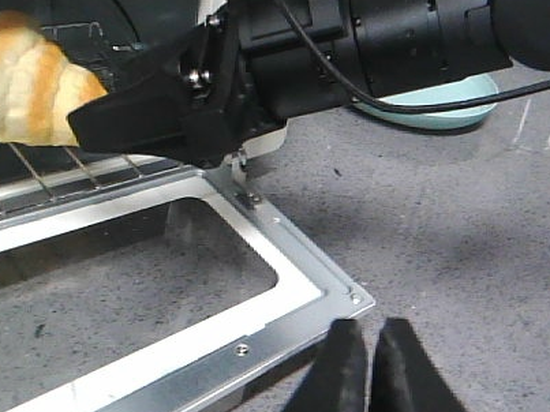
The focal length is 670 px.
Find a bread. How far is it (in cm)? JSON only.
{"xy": [7, 83], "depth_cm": 32.8}
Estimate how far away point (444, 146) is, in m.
0.625
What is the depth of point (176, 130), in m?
0.313
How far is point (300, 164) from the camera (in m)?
0.545
